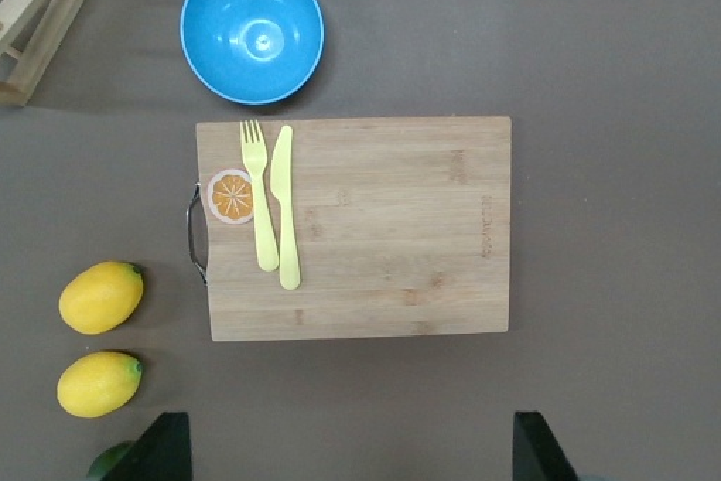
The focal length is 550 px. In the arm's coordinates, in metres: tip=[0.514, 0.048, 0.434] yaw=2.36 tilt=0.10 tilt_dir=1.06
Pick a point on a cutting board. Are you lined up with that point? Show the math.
Cutting board: pixel (356, 227)
Spot straight below the gripper: (367, 202)
Offset right in the picture ≈ -0.011 m
Offset up in the picture ≈ -0.025 m
Picture right, in the arm's axes = (cos(yaw), sin(yaw)) = (cos(2.36), sin(2.36)) = (-0.710, 0.704)
Picture up, in the arm's axes = (-sin(yaw), cos(yaw)) = (-0.704, -0.710)
Move = offset right * picture right + offset up * picture up = -0.011 * (-0.710, 0.704) + (-0.025) * (-0.704, -0.710) = (0.025, 0.010) m
Goal = tip + move = (0.514, 0.048) + (0.025, 0.010) = (0.539, 0.058) m
Distance to move = sqrt(0.025^2 + 0.010^2) = 0.027 m
Lined up (within 0.02 m)? 0.027 >= 0.02, so no
